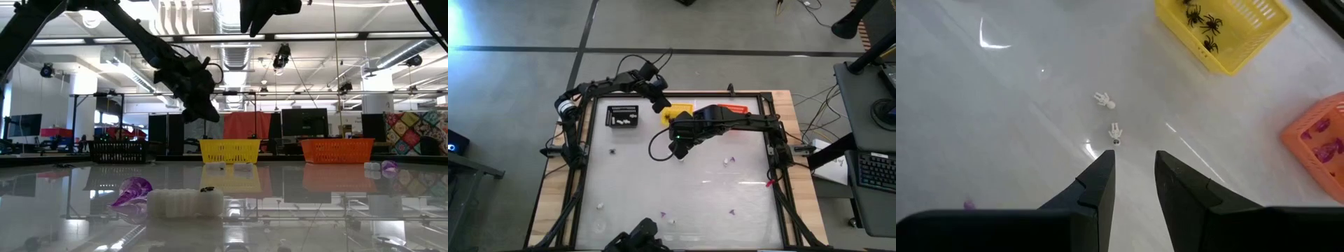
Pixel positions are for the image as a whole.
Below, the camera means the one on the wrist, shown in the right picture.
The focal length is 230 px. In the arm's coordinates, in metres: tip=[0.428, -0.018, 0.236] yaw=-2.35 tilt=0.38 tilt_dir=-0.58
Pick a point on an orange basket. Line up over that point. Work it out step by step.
Orange basket: at (1323, 150)
Where the gripper would land: (1139, 139)
Error right in the image ≈ 0.275 m
Error up in the image ≈ -0.017 m
Image right, in the arm's axes = (cos(yaw), sin(yaw)) = (cos(-2.35), sin(-2.35)) = (-0.703, -0.711)
Image up, in the arm's axes = (-sin(yaw), cos(yaw)) = (0.711, -0.703)
Move = error right × image right + error up × image up = 0.275 × (-0.703, -0.711) + (-0.017) × (0.711, -0.703) = (-0.205, -0.184) m
New position = tip + move = (0.428, -0.018) + (-0.205, -0.184) = (0.223, -0.202) m
Length of the move = √((-0.205)² + (-0.184)²) = 0.275 m
Lined up already (within 0.02 m)? 0.275 ≥ 0.02, so no
